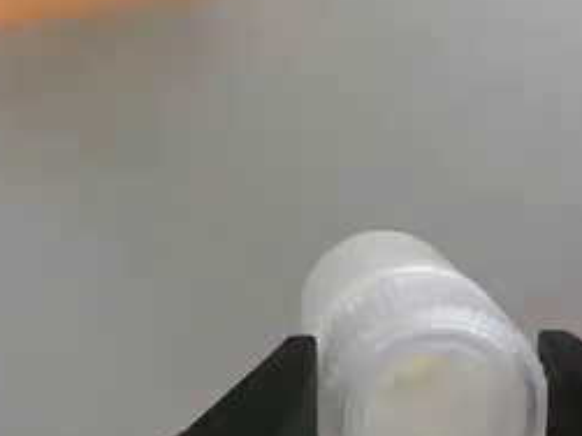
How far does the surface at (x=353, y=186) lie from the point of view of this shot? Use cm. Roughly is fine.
Roughly 29 centimetres from the viewpoint.
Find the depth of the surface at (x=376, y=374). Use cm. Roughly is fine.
The surface at (x=376, y=374) sits about 9 centimetres away.
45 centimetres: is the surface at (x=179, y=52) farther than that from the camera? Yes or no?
No.
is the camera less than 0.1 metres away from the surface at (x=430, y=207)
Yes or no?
No.
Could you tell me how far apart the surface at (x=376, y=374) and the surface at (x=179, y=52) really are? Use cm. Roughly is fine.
That's roughly 27 centimetres.
